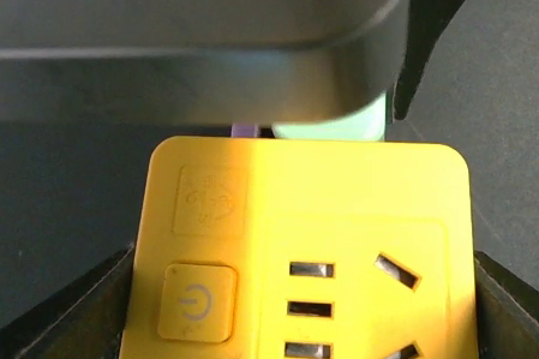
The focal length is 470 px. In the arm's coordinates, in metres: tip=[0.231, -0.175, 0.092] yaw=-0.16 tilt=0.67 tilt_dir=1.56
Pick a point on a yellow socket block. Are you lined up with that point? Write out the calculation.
Yellow socket block: at (304, 268)
Spot straight below the gripper: (299, 277)
Gap right in the image ≈ 0.003 m
Gap up in the image ≈ 0.004 m
Image right, in the arm's axes = (cos(yaw), sin(yaw)) = (cos(-0.16), sin(-0.16)) = (0.987, -0.159)
Image up, in the arm's axes = (-sin(yaw), cos(yaw)) = (0.159, 0.987)
Move = gap right × image right + gap up × image up = 0.003 × (0.987, -0.159) + 0.004 × (0.159, 0.987) = (0.004, 0.003) m
New position = tip + move = (0.231, -0.175) + (0.004, 0.003) = (0.235, -0.172) m
Distance to move = √(0.004² + 0.003²) = 0.005 m
Lined up (within 0.02 m)? 0.005 < 0.02, so yes
